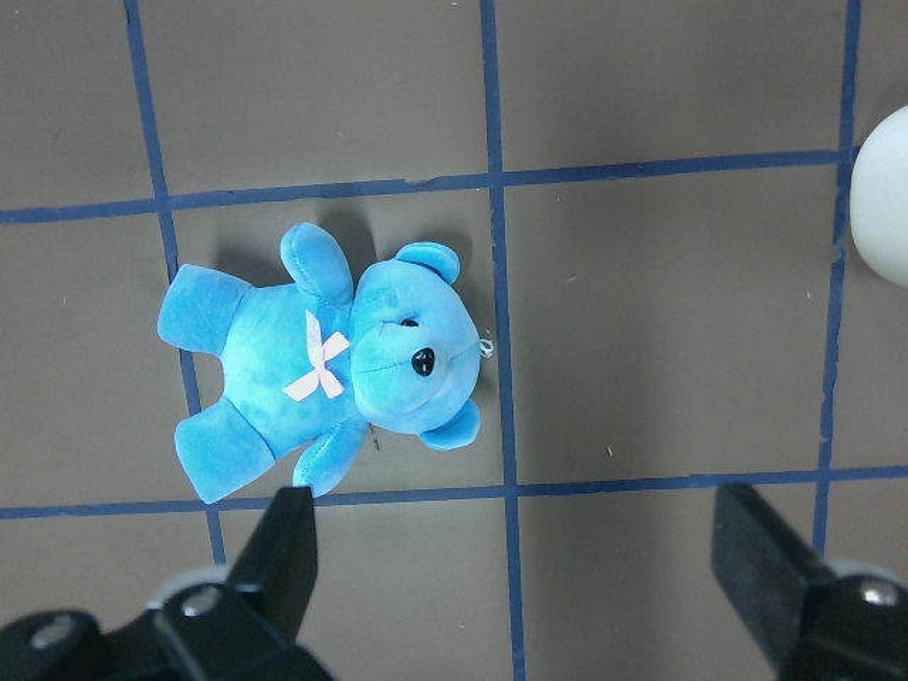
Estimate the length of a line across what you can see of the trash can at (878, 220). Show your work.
Physical size: about 9.8 cm
Opposite edges: (878, 125), (878, 273)
Size in pixels = 273 - 125 = 148 px
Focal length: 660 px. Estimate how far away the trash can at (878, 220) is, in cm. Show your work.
Depth = focal length * physical size / size in pixels = 660 * 9.8 / 148 = 43.7 cm
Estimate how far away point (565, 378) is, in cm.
48.0
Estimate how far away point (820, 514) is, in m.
0.49
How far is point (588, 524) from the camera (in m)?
0.50
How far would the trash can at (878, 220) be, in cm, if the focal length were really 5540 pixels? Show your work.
Depth = focal length * physical size / size in pixels = 5540 * 9.8 / 148 = 366.8 cm
